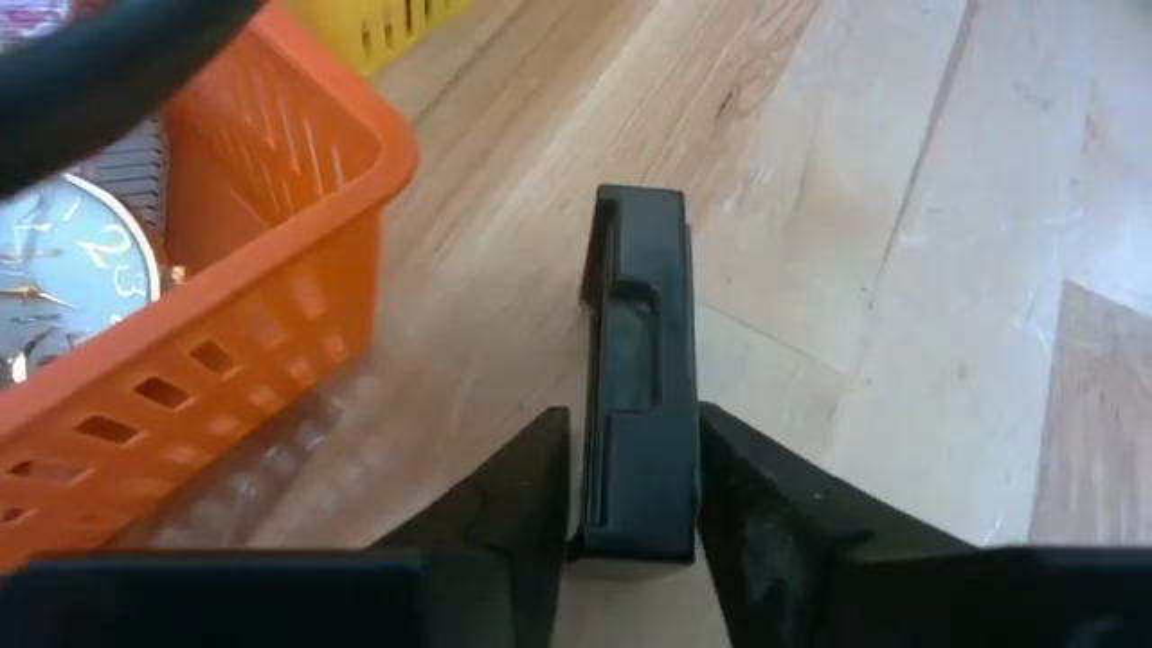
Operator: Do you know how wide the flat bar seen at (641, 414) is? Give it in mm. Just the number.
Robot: 16
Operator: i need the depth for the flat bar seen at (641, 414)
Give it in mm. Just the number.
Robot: 85
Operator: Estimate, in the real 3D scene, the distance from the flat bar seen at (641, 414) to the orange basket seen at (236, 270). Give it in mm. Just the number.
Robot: 56
